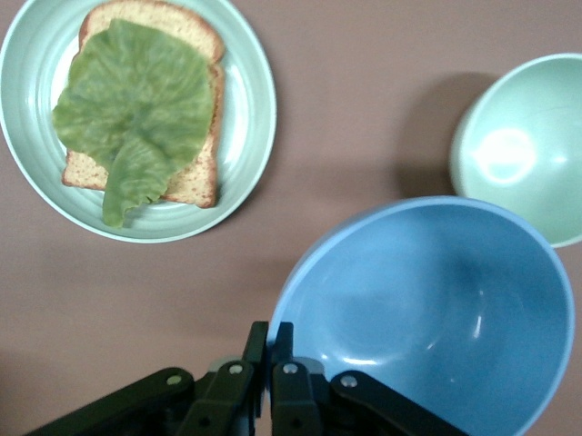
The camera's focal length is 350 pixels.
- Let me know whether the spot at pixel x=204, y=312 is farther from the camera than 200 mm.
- yes
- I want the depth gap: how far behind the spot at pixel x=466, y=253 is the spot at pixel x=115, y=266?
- Taking the spot at pixel x=466, y=253 as the reference, the spot at pixel x=115, y=266 is farther away by 132 mm.
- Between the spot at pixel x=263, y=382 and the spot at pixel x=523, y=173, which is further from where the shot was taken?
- Comparing how far the spot at pixel x=523, y=173 and the spot at pixel x=263, y=382 are from the camera, the farther is the spot at pixel x=523, y=173.
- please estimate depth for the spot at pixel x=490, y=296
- The estimated depth of the spot at pixel x=490, y=296 from the camera is 177 mm.
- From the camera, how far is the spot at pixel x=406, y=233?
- Measured from the camera, the spot at pixel x=406, y=233 is 174 mm away.
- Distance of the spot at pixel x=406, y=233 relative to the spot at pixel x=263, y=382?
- The 3D distance between the spot at pixel x=263, y=382 and the spot at pixel x=406, y=233 comes to 96 mm.
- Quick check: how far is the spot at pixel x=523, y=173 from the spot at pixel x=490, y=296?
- Going straight from the spot at pixel x=523, y=173 to the spot at pixel x=490, y=296 covers 168 mm.
